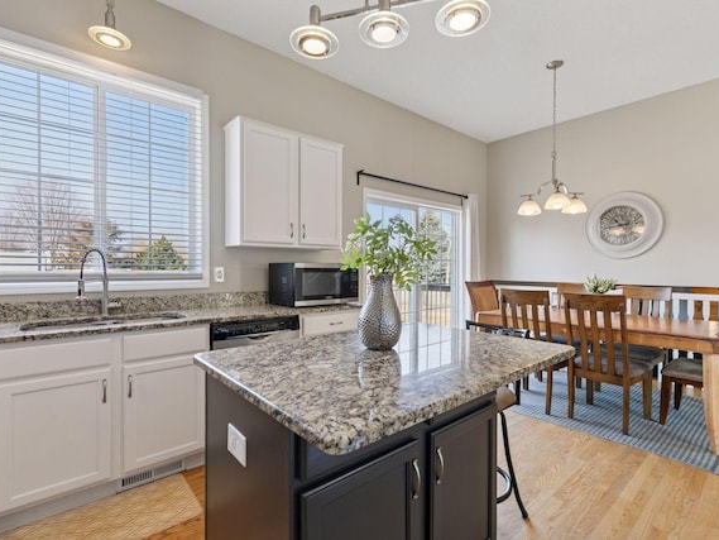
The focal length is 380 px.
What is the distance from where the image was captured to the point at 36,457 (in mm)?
1821

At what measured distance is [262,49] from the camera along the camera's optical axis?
3196 millimetres

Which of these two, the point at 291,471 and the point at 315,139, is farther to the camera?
the point at 315,139

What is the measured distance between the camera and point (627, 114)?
4.25 m

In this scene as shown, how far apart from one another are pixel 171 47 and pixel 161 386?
2.32 meters

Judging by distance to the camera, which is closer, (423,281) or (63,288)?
(63,288)

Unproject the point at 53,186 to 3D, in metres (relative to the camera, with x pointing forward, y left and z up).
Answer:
(2.34, 1.84, 0.50)

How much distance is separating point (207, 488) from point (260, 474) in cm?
50

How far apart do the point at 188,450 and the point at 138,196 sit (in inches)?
67.0

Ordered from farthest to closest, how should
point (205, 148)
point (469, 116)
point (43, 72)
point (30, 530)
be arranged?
point (469, 116), point (205, 148), point (43, 72), point (30, 530)

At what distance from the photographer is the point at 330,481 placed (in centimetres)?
91

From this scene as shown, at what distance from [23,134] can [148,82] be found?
2.63 feet

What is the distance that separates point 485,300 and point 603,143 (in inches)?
93.0

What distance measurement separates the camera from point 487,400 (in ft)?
4.38

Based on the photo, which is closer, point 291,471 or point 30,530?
point 291,471

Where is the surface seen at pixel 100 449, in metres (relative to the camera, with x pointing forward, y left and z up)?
(1.98, 1.33, -0.92)

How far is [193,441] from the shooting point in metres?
2.29

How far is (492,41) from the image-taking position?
121 inches

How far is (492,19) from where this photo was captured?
2.81 meters

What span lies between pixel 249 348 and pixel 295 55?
2822 millimetres

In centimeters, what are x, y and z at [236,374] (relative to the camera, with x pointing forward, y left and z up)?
(115, 37, -32)

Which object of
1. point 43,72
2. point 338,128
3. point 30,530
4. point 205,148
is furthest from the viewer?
point 338,128

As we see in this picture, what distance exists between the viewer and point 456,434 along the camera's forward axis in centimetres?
118
